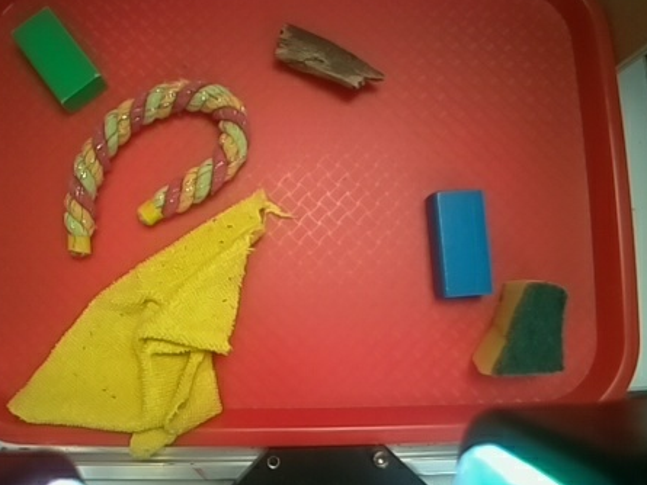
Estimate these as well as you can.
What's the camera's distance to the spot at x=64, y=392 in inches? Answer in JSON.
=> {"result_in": 9.8}
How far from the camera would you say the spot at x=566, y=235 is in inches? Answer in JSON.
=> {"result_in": 11.9}
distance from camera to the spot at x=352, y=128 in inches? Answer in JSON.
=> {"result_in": 11.8}
